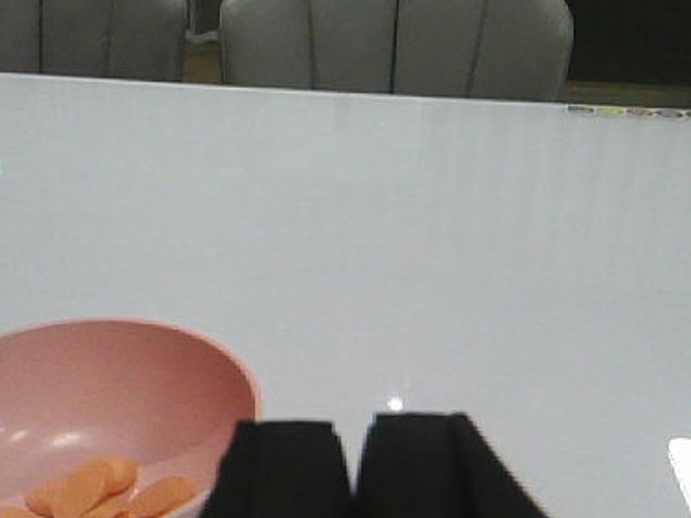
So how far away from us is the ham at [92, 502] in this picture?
13.9 in.

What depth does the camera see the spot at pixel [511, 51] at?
48.4 in.

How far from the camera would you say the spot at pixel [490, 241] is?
24.0 in.

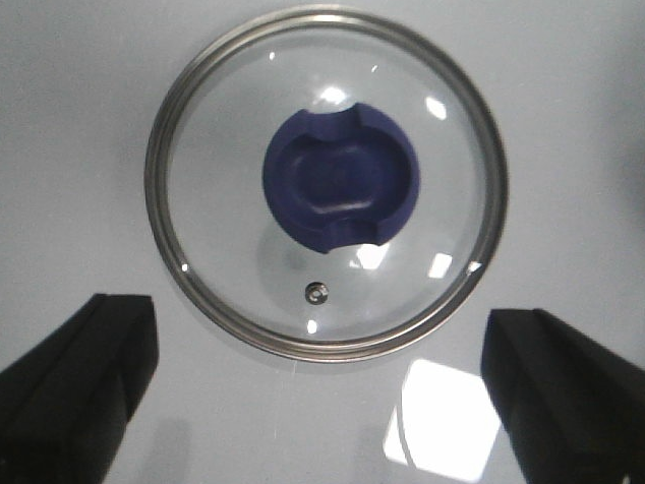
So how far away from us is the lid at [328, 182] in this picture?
7.7 in.

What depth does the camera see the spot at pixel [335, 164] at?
7.7 in.

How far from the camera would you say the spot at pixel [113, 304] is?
3.9 in.

